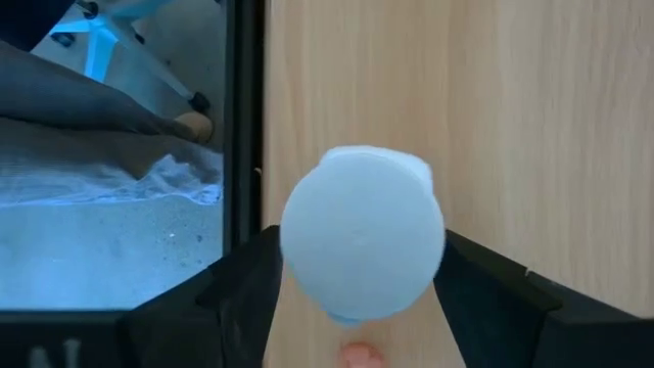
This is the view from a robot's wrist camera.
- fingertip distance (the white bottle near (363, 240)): 4 cm
